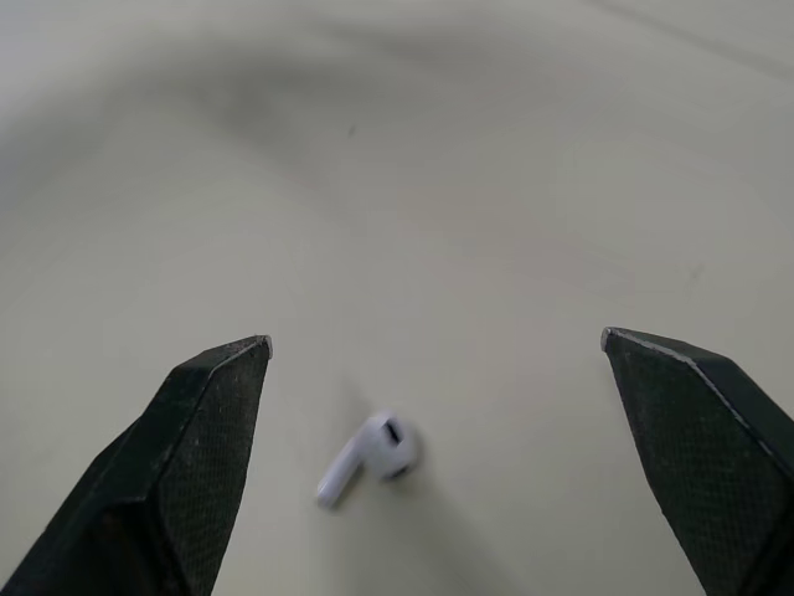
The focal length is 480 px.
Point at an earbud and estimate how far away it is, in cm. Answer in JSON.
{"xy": [370, 455], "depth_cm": 13.6}
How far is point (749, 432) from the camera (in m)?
0.06
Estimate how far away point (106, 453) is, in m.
0.06
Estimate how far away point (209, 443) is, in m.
0.07
